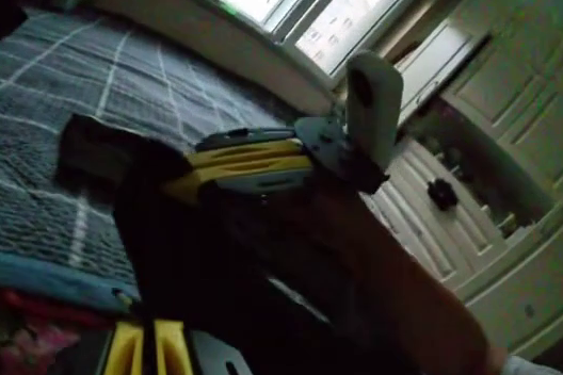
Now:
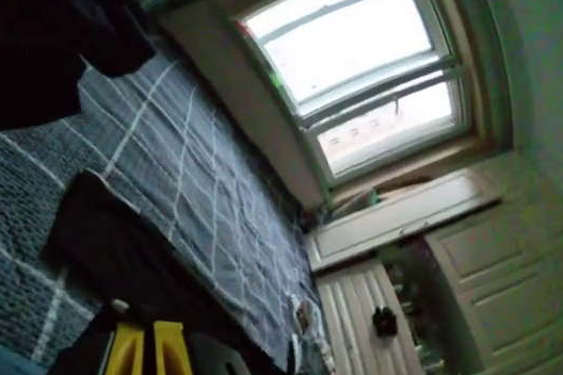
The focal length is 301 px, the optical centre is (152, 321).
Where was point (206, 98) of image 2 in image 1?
[174, 51]
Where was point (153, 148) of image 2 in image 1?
[137, 93]
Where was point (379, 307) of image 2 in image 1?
[430, 181]
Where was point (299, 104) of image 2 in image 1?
[263, 23]
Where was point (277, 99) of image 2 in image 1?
[240, 25]
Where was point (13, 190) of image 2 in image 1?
[8, 143]
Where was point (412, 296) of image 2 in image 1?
[456, 161]
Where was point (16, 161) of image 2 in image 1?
[4, 124]
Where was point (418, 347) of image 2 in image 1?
[484, 207]
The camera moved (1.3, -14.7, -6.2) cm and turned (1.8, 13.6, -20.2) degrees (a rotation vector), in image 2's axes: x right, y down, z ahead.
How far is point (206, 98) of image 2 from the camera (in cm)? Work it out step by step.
Same point in image 1: (174, 51)
Lens distortion: too large to triangulate
Estimated depth ≈ 184.2 cm
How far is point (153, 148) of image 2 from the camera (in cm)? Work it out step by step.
Same point in image 1: (137, 93)
Lens distortion: too large to triangulate
Estimated depth ≈ 87.5 cm
